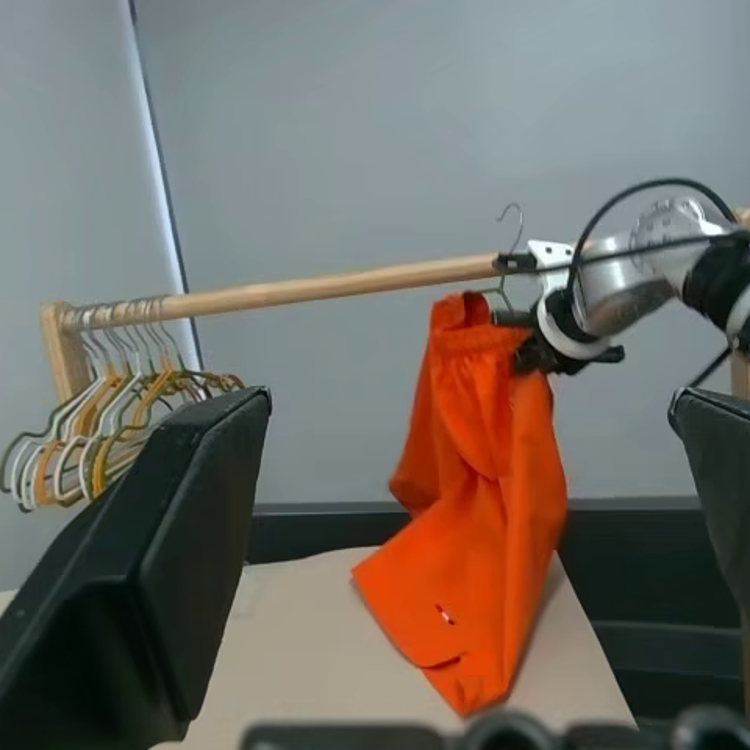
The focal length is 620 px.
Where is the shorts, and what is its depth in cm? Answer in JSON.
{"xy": [485, 500], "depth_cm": 58.3}
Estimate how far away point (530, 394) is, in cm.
52.4
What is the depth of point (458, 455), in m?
0.598
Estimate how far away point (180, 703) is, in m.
0.071
